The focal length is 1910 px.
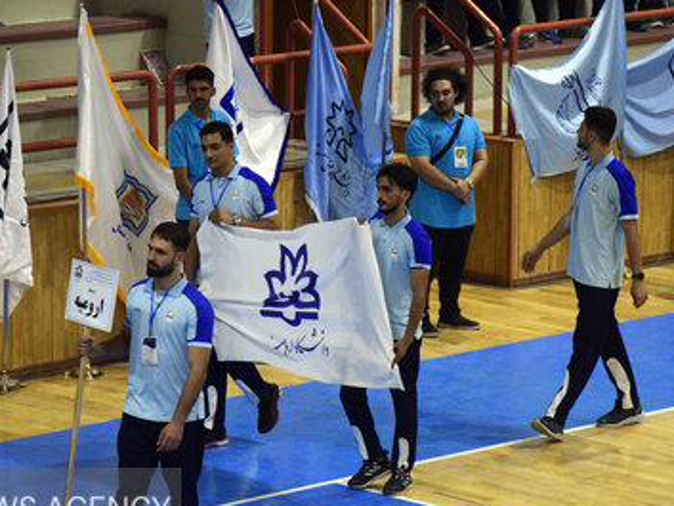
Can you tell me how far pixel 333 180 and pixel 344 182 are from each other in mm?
98

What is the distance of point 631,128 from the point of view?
17.8 metres

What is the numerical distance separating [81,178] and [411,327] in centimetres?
309

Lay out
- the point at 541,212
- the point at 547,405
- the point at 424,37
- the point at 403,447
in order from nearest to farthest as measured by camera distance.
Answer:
1. the point at 403,447
2. the point at 547,405
3. the point at 541,212
4. the point at 424,37

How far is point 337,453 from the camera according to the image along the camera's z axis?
12.4 m

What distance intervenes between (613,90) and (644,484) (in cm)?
638

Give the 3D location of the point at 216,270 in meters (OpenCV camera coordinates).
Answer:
(-0.73, 0.10, 11.58)

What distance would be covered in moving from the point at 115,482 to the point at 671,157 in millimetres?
8262

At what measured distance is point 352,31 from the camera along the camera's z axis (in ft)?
56.5

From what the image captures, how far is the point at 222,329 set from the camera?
37.6 feet

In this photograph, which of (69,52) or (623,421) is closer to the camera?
(623,421)

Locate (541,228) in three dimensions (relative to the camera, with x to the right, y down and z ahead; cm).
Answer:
(185, -22, 1732)

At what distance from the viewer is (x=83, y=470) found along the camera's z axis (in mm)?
12073

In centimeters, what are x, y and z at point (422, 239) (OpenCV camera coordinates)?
(50, -8, 1114)

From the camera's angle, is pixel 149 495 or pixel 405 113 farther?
pixel 405 113

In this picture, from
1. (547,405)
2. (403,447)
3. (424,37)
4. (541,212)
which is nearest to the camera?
(403,447)

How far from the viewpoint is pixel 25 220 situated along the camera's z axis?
1351 cm

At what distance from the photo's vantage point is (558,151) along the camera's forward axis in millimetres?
17210

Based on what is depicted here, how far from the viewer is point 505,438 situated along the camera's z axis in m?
12.7

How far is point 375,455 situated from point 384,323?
101 centimetres

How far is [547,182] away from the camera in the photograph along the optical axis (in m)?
17.4

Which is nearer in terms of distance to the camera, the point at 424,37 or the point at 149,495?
the point at 149,495

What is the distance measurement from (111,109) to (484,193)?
4.59 metres
